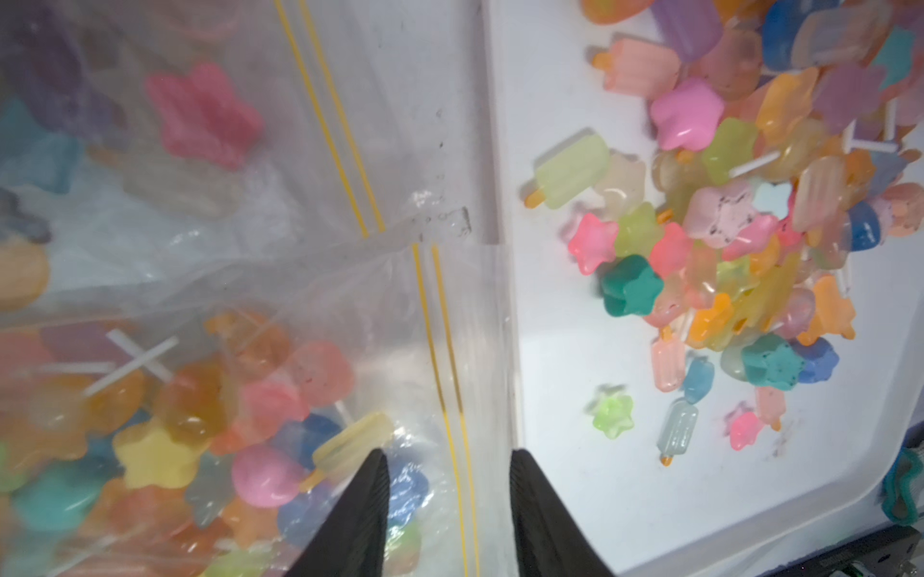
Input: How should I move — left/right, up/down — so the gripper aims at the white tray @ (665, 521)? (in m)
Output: right by 0.125, down by 0.117
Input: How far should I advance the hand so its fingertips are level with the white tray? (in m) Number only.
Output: 0.049
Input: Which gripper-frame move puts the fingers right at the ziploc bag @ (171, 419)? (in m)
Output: left by 0.085, up by 0.011, forward by 0.007
